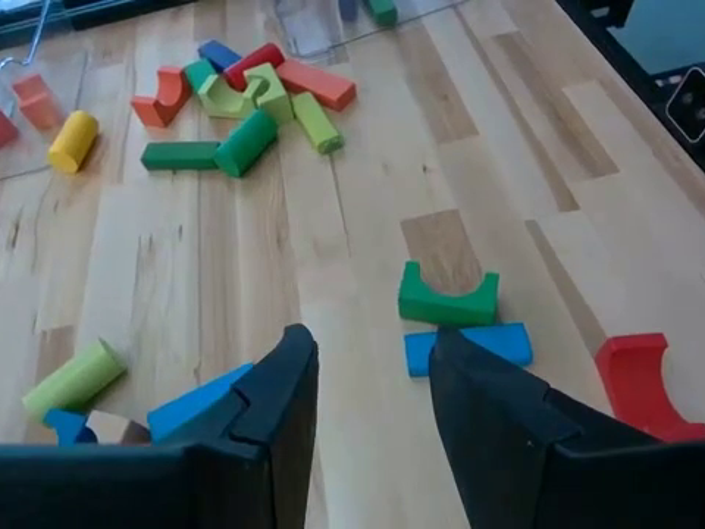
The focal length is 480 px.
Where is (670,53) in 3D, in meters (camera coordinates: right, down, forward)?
(1.044, -0.694, 1.614)

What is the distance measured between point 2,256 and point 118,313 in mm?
148

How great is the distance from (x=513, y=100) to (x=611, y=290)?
0.674 ft

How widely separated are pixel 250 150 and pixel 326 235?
11.5 cm

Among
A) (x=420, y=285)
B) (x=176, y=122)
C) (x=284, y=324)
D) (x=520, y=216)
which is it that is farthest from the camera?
(x=176, y=122)

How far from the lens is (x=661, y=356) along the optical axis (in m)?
0.28

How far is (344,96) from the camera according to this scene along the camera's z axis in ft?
1.50

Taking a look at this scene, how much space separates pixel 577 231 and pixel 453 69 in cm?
21.9

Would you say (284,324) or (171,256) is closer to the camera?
(284,324)

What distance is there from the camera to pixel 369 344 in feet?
1.06

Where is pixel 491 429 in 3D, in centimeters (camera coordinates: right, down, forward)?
(2.1, 2.5, 7.3)

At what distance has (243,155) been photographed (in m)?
0.42

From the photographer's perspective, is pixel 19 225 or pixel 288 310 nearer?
pixel 288 310

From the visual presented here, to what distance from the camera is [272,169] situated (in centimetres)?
42.9

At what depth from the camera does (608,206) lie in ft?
1.20

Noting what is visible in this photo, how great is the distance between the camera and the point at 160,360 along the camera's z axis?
335 mm

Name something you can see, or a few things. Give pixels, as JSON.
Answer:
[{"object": "green arch", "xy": [448, 294]}, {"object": "blue block", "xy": [504, 346]}]

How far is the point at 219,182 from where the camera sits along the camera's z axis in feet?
1.41
